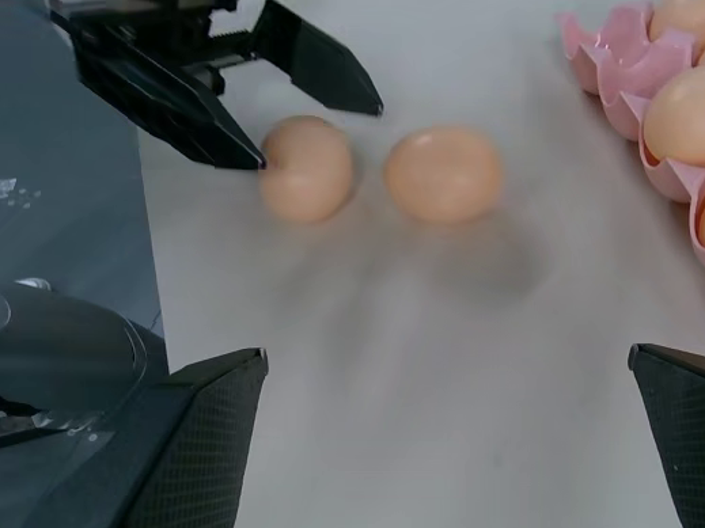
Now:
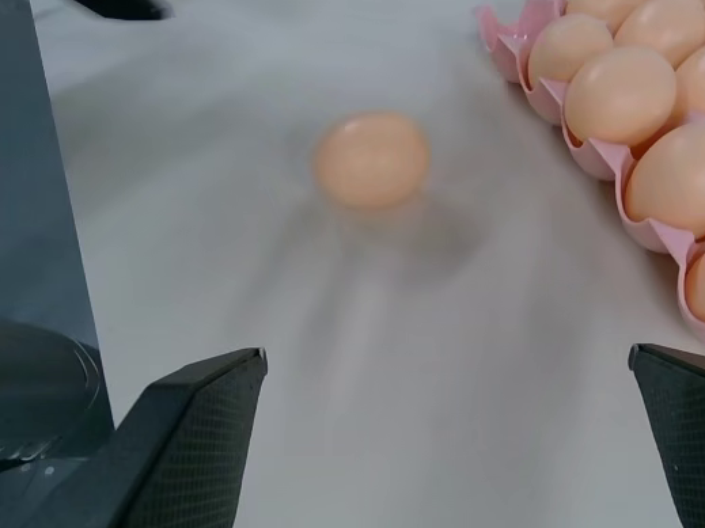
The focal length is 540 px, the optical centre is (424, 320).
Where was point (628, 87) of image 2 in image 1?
out of view
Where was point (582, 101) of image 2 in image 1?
[663, 119]
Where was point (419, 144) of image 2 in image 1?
[492, 151]
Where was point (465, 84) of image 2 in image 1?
[540, 91]
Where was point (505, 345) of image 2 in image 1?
[561, 361]
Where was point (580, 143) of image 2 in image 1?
[657, 162]
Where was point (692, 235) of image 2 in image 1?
out of view
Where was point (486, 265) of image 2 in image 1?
[548, 278]
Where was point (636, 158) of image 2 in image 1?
out of view
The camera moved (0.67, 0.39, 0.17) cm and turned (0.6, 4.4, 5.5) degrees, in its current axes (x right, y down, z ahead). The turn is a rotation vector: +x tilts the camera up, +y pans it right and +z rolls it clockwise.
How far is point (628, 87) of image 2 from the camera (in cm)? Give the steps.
Match in image 1: out of view, so can't triangulate
Depth by eye: about 21.6 cm
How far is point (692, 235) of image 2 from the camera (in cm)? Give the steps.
Match in image 1: out of view, so can't triangulate
Depth by eye: about 19.8 cm
